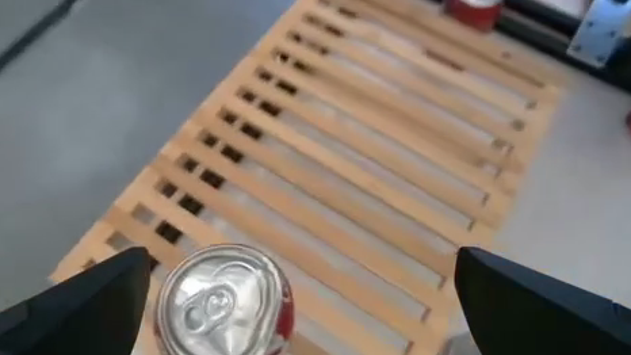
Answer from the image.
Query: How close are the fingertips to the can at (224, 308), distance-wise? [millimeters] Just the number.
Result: 75
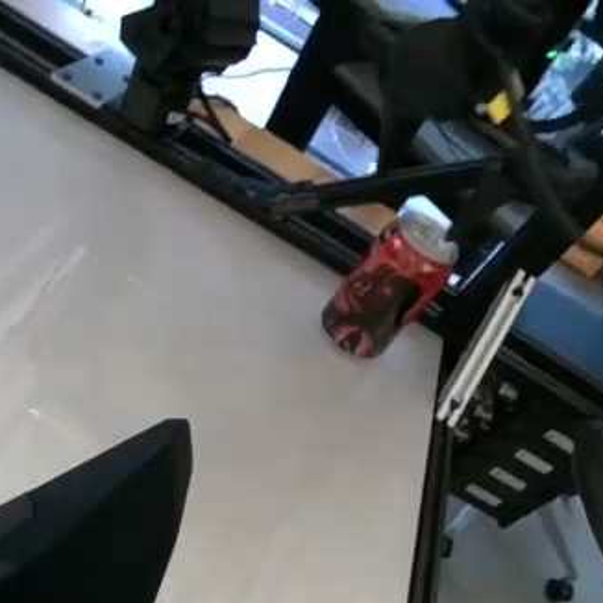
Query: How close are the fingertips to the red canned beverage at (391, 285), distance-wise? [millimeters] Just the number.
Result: 361
